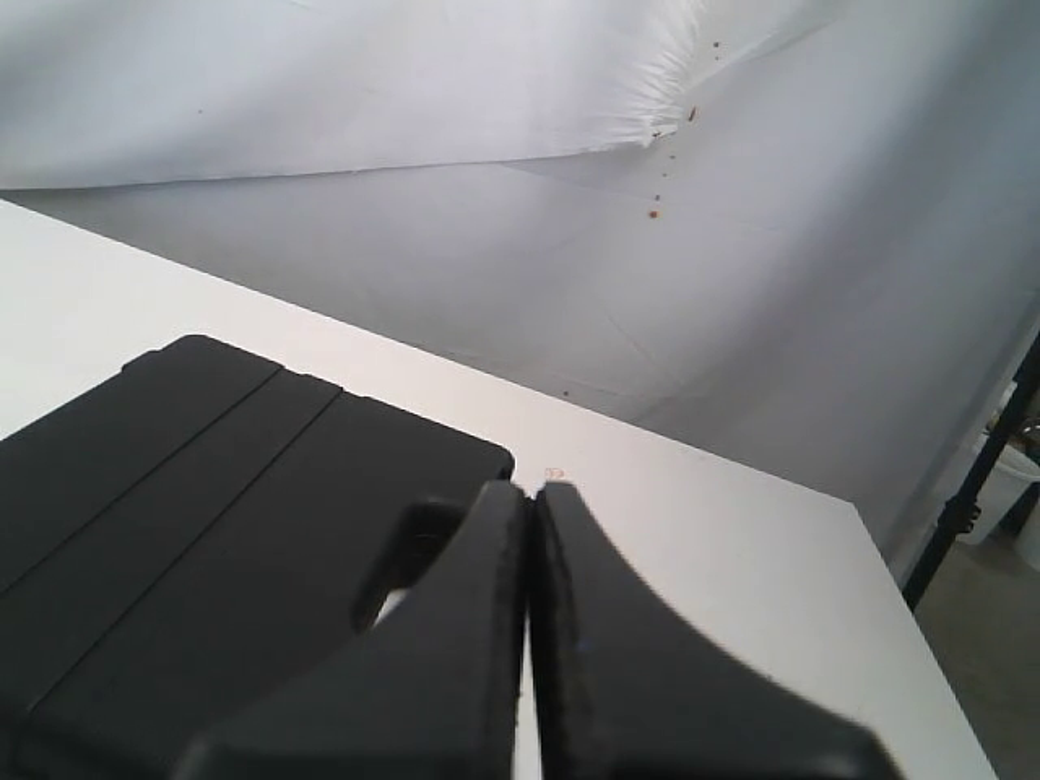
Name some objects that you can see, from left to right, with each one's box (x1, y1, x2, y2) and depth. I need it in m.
white plastic sheet: [0, 0, 700, 188], 0.918 m
black metal pole: [902, 333, 1040, 609], 0.954 m
white bucket: [957, 434, 1040, 544], 2.237 m
white bucket: [1014, 505, 1040, 572], 2.399 m

